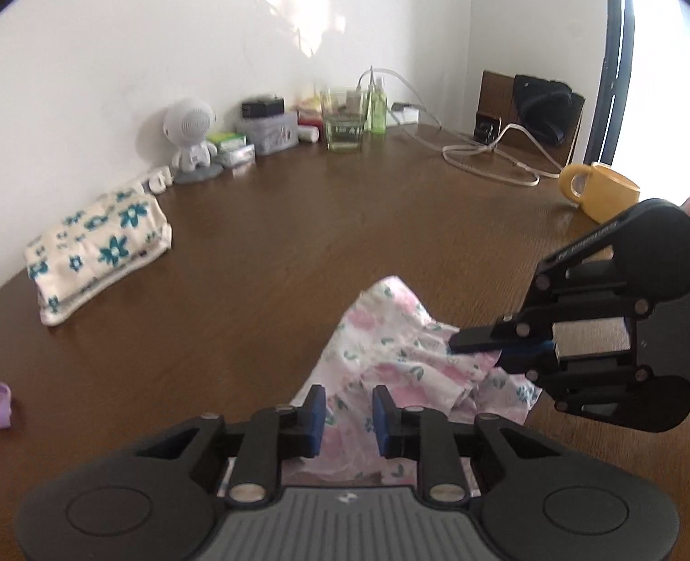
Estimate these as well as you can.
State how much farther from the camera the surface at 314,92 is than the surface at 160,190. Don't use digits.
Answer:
Two hundred twenty-five millimetres.
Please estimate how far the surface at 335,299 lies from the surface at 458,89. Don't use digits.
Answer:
One thousand three hundred sixty-six millimetres.
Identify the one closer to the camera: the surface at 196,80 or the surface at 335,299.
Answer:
The surface at 335,299.
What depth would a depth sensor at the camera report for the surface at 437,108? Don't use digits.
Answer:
One thousand one hundred forty-two millimetres.
